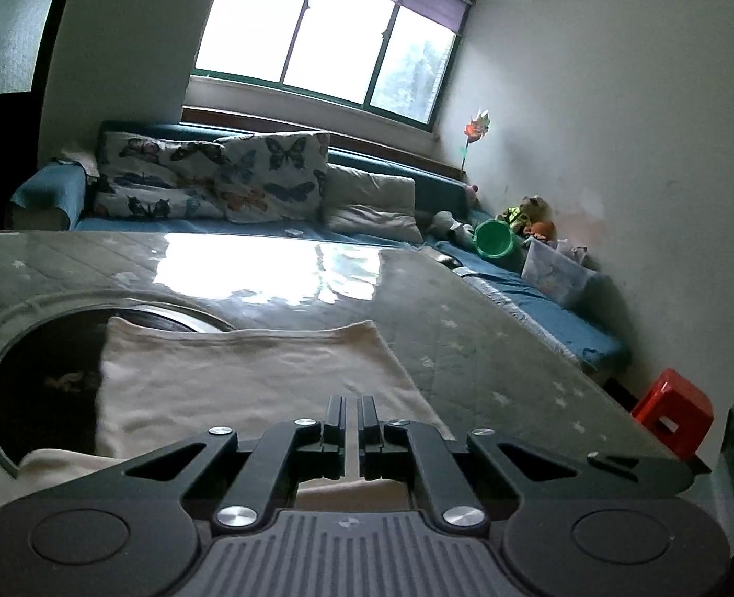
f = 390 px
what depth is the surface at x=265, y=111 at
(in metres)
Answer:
2.4 metres
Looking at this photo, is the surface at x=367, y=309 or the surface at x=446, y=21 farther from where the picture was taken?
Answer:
The surface at x=446, y=21
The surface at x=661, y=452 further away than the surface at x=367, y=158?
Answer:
No
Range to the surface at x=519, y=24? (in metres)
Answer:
2.2 metres
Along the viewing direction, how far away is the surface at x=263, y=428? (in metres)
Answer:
0.3 metres
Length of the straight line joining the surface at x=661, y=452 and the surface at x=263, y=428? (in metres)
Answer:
0.5 metres
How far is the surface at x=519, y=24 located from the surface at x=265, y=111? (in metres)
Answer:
2.0 metres
